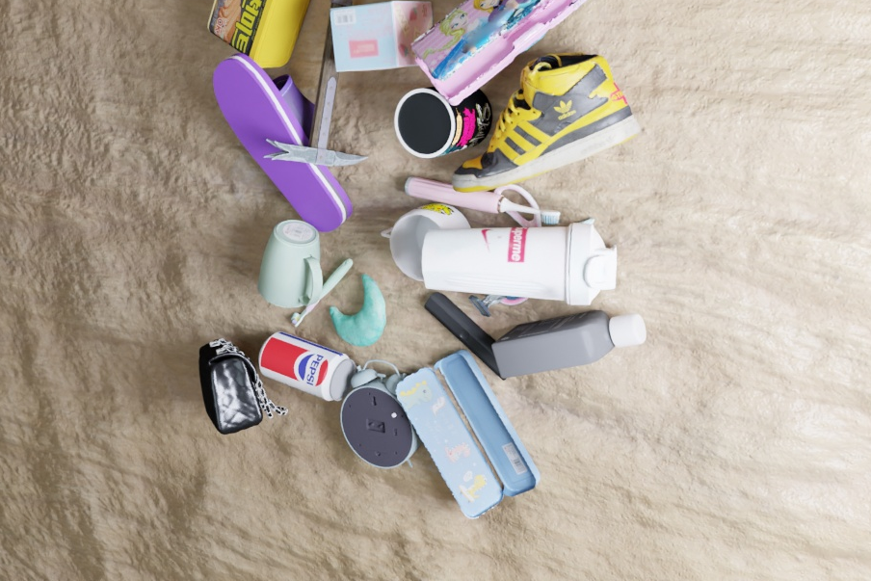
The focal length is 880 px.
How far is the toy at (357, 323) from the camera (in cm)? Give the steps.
Edge pixels: (338, 336), (381, 292)
Actual size: about 8.6 cm
Apparent size = sqrt((381 - 338)^2 + (336 - 292)^2) = 62 px
Distance from the camera = focal length * actual size / apparent size = 880 * 8.6 / 62 = 122.1 cm
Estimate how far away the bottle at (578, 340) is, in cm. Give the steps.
Edge pixels: (494, 354), (645, 326)
Actual size: about 18.4 cm
Apparent size = sqrt((645 - 494)^2 + (354 - 326)^2) = 154 px
Distance from the camera = focal length * actual size / apparent size = 880 * 18.4 / 154 = 105.1 cm
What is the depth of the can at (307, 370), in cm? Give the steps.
Edge pixels: (260, 349), (348, 384)
Actual size: about 13.8 cm
Apparent size = sqrt((348 - 260)^2 + (384 - 349)^2) = 95 px
Distance from the camera = focal length * actual size / apparent size = 880 * 13.8 / 95 = 127.8 cm
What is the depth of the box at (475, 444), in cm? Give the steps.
Edge pixels: (423, 367), (500, 502)
Actual size: about 20.8 cm
Apparent size = sqrt((500 - 423)^2 + (502 - 367)^2) = 155 px
Distance from the camera = focal length * actual size / apparent size = 880 * 20.8 / 155 = 118.1 cm
